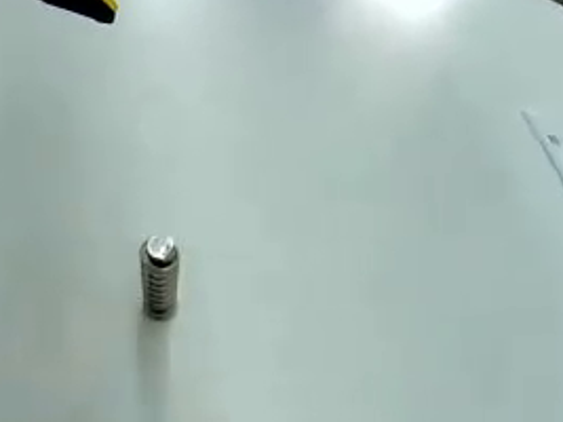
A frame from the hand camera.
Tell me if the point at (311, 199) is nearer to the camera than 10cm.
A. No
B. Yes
A.
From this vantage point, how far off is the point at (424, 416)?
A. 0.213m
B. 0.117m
A.
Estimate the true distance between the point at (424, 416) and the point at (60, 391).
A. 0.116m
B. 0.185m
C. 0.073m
B.
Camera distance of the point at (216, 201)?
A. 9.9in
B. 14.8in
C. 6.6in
A.
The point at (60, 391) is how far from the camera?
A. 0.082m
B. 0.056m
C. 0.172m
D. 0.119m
C.
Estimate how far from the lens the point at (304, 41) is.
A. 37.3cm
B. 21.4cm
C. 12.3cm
A.
